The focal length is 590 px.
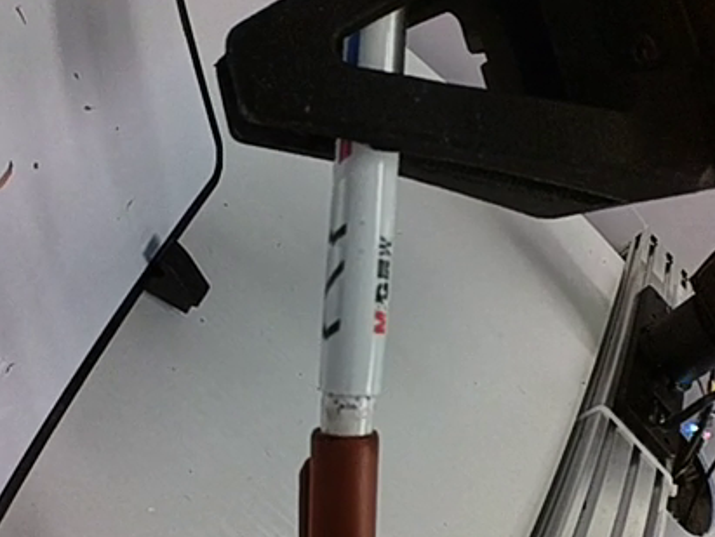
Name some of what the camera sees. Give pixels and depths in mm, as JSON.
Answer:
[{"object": "white marker", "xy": [366, 263], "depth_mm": 88}]

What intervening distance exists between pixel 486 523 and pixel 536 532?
0.039 metres

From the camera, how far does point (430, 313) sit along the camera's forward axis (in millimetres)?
373

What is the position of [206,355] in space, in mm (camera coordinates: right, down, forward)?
(-71, 40, 269)

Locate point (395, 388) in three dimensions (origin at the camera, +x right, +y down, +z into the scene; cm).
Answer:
(2.1, 6.6, 32.0)

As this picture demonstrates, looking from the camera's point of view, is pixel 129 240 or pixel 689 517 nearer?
pixel 129 240

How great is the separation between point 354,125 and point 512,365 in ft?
1.086

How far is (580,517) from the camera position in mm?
319

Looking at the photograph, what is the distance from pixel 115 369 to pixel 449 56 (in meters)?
0.507

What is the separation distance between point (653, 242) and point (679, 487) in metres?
0.307

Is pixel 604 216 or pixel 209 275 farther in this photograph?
pixel 604 216

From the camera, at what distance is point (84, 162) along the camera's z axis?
20.4 cm

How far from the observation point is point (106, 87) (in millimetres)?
214

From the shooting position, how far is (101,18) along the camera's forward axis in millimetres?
205

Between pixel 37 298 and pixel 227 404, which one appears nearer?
pixel 37 298

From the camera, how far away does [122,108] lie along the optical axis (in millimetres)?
225

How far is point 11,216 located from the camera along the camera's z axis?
169 millimetres

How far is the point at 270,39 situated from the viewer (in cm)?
8.1
